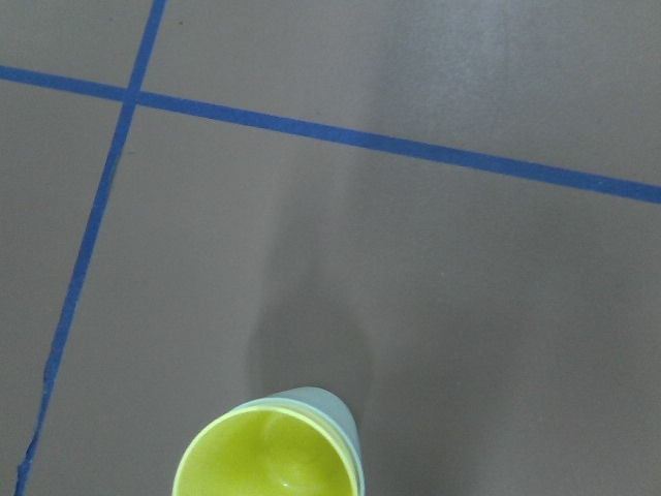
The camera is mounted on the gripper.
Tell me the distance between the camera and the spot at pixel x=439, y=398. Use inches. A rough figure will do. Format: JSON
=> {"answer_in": 11}
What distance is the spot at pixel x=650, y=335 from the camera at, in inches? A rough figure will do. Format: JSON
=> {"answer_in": 11}
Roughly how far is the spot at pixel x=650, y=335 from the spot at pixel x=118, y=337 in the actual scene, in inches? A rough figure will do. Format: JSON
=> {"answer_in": 13}
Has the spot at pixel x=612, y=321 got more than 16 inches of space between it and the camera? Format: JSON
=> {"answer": false}
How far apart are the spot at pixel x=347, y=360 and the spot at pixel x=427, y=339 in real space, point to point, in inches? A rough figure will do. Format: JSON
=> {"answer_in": 2}
